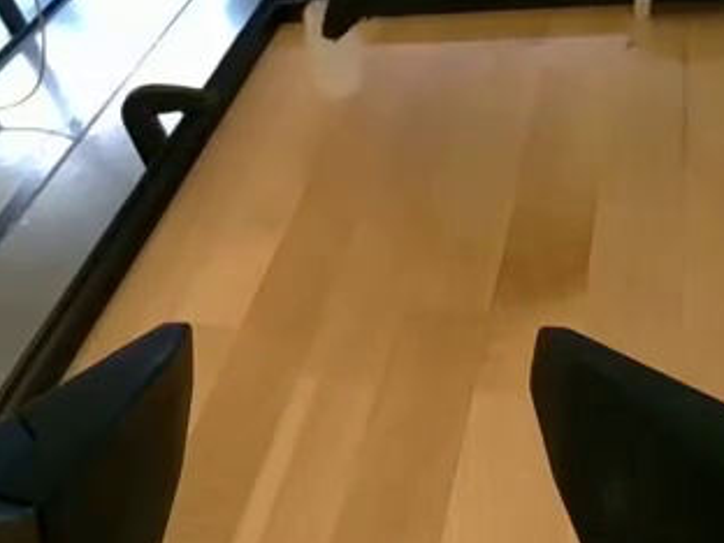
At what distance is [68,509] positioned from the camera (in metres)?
0.063

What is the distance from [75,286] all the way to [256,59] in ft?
0.927

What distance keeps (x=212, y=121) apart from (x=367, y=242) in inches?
7.70

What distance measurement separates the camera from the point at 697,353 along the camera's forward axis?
1.246 feet

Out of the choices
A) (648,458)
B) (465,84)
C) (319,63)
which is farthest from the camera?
(319,63)

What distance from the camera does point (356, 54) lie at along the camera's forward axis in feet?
2.055

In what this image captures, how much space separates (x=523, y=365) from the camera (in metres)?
0.394

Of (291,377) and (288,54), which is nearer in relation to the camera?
(291,377)

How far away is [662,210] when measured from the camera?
0.446 metres

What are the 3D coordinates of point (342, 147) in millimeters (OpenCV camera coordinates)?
(-15, -91, 545)

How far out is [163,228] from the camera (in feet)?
1.717

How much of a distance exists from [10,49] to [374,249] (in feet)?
9.361

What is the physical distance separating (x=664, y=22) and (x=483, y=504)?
40.4cm

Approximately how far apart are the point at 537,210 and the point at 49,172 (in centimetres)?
202.5

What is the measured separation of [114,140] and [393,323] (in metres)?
2.020

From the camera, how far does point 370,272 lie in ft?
1.497

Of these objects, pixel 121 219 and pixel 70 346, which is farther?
pixel 121 219

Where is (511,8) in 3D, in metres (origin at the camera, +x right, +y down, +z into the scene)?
(0.122, -0.218, 0.622)

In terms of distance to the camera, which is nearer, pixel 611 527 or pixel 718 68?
pixel 611 527

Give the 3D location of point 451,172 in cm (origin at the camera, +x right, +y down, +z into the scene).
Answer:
(5.8, -6.6, 50.3)

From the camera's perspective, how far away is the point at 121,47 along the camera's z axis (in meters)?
2.660

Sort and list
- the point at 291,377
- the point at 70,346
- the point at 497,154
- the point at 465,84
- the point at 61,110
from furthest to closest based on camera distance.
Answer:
the point at 61,110
the point at 465,84
the point at 497,154
the point at 70,346
the point at 291,377

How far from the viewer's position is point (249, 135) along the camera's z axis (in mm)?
578
